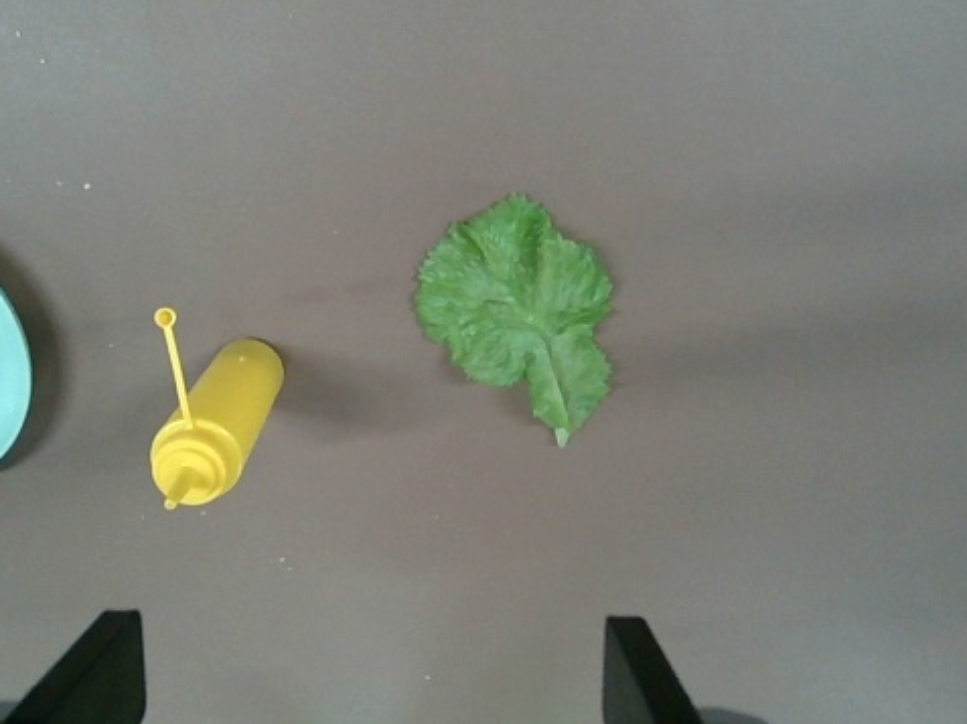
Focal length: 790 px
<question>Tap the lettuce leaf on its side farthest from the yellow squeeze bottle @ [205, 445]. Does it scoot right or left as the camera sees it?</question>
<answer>Left</answer>
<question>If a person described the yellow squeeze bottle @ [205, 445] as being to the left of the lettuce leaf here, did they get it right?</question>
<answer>Yes</answer>
